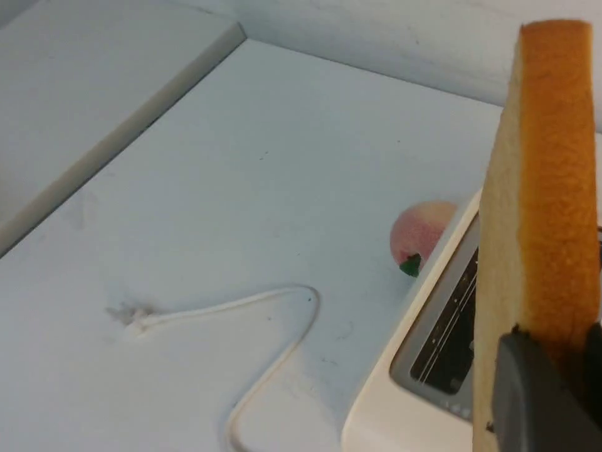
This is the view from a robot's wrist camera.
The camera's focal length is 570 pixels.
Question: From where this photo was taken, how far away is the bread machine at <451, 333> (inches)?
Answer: 12.8in

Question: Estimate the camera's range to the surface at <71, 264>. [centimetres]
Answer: 73.6cm

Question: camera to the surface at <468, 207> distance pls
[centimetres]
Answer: 36.6cm

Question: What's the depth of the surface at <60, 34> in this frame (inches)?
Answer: 47.3in

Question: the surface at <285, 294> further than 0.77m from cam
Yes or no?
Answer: no

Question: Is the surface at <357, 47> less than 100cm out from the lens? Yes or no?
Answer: yes

